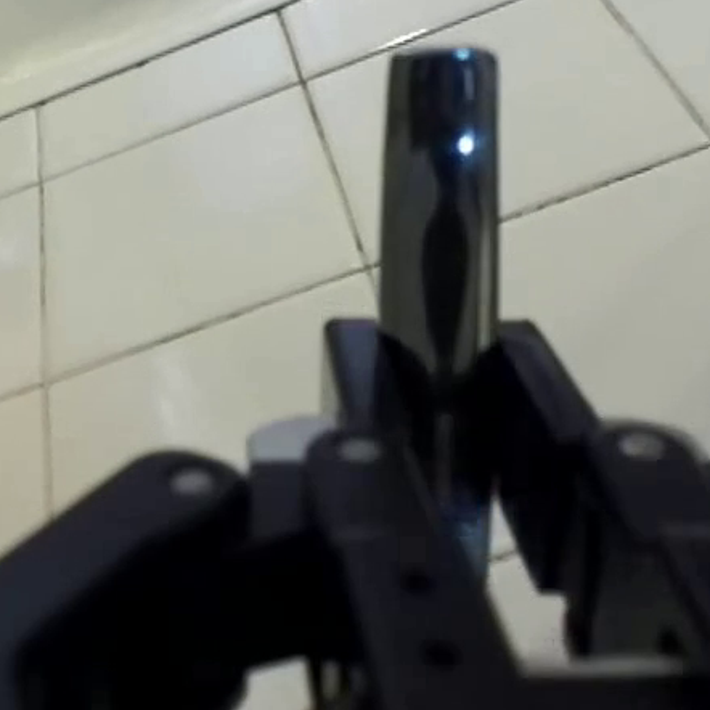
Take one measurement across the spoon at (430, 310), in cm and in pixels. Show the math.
True size ~ 1.6 cm
Opposite edges: (379, 310), (496, 312)
Size in the image = sqrt((496 - 379)**2 + (312 - 310)**2) = 117 px
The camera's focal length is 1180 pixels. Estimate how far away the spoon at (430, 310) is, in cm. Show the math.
Depth = focal length * true size / size in the image = 1180 * 1.6 / 117 = 16.1 cm
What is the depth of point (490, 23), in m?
0.436
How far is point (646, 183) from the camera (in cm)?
35.4
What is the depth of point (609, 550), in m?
0.121
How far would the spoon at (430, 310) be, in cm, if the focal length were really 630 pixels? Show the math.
Depth = focal length * true size / size in the image = 630 * 1.6 / 117 = 8.6 cm
